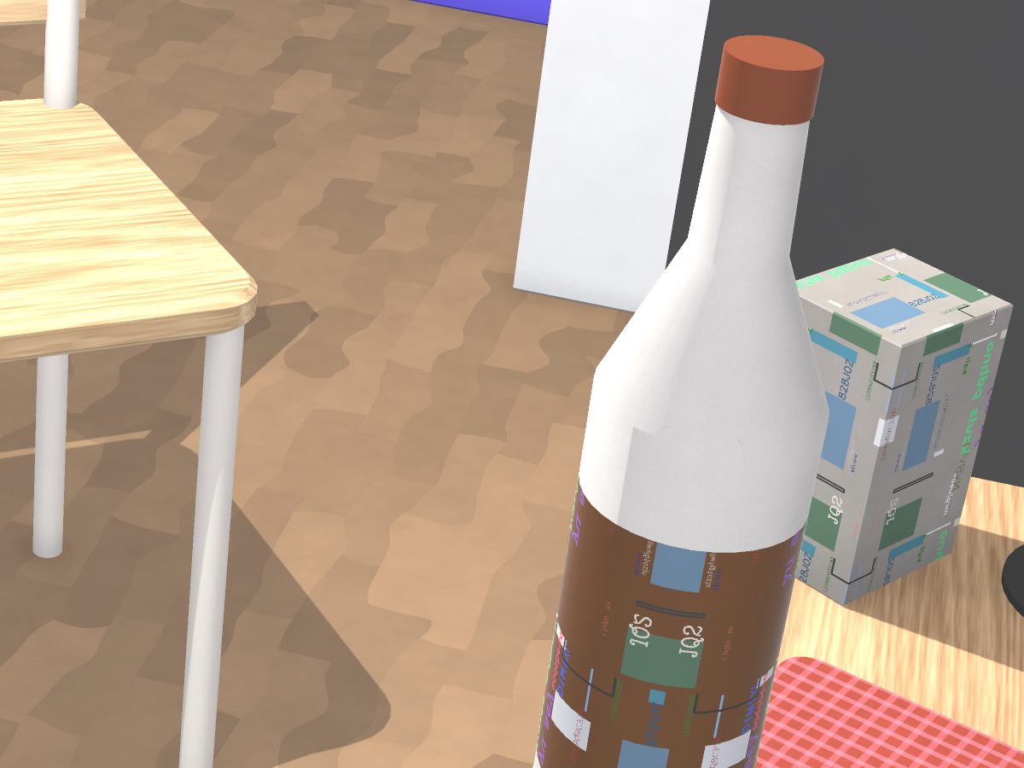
The camera is separated from the bottle @ (x=698, y=462) by 68.0 centimeters.
The box @ (x=894, y=416) sits 92.1 centimeters from the camera.
From where the picture was taken, point (x=562, y=674) is about 74.3 centimeters away.
The vector from the bottle @ (x=698, y=462) to the box @ (x=894, y=416) has a length of 26.1 centimeters.
The distance from the camera to point (x=364, y=317) is 267.9 centimeters.
Along the camera's viewing axis, point (x=290, y=8) is 366.3 centimeters out.
From the viewpoint of this photo, point (x=541, y=656) is 208.9 centimeters away.
The camera sees point (x=908, y=419) at a depth of 93.0 centimeters.
